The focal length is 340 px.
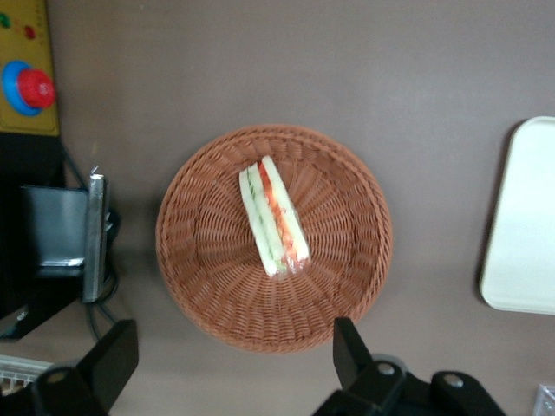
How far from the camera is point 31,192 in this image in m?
0.387

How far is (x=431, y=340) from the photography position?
0.498 meters

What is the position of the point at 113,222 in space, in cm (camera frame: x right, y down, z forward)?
(-22.7, 1.3, 45.6)

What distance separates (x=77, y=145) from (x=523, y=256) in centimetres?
63.6

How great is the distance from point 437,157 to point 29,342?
65.3 cm

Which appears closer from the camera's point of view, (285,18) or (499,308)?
(285,18)

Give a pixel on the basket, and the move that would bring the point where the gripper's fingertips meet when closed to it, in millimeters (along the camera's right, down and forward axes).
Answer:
(346,286), offset (103, 48, 294)

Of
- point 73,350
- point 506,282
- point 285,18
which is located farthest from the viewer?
point 73,350

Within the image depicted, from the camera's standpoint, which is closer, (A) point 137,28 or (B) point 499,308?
(A) point 137,28

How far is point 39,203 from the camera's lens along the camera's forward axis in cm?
39.3

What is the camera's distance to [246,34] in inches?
16.82

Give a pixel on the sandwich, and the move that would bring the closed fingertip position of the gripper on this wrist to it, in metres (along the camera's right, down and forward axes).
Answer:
(273, 217), offset (0.005, -0.047, 0.210)

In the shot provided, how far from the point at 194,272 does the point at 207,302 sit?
4.5 centimetres

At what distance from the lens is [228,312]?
464 mm

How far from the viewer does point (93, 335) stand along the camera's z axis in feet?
1.651

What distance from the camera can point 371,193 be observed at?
40.1 cm

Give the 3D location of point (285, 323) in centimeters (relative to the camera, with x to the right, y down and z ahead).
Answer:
(0.8, 15.5, 46.8)

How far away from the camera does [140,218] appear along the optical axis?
0.471 meters

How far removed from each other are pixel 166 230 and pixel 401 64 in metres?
0.367
